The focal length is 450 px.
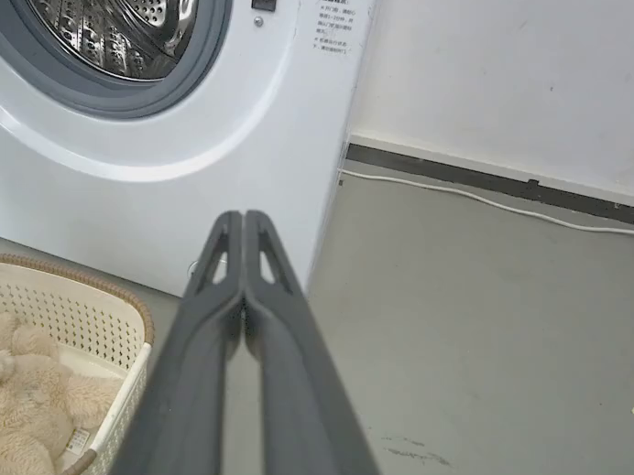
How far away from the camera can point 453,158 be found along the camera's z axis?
1031mm

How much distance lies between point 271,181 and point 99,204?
26.3 cm

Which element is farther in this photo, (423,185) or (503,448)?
(423,185)

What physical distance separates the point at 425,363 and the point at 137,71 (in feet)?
1.90

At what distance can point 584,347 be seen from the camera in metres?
0.80

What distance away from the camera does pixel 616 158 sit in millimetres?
976

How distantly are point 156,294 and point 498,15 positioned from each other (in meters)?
0.77

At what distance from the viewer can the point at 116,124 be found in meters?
0.51

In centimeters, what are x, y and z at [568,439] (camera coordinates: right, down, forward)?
(32.8, 26.7, 67.8)

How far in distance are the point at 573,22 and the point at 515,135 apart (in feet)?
0.75

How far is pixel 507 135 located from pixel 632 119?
0.685ft

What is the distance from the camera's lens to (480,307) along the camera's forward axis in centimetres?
82.5

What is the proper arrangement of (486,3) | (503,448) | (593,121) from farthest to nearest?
(593,121) > (486,3) > (503,448)

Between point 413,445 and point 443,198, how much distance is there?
1.839 ft

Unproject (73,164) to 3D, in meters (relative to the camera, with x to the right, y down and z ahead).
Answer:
(-0.321, -0.096, 0.546)

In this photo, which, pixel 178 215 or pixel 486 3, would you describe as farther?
pixel 486 3

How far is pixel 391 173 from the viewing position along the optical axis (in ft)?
3.51

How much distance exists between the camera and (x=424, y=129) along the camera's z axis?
1003mm

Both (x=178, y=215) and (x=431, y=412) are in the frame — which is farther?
(x=431, y=412)

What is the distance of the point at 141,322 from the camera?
0.52 metres

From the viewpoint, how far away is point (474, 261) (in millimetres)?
908

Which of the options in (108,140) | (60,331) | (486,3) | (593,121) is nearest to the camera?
(108,140)

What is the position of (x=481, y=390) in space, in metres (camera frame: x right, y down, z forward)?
(0.229, 0.216, 0.711)
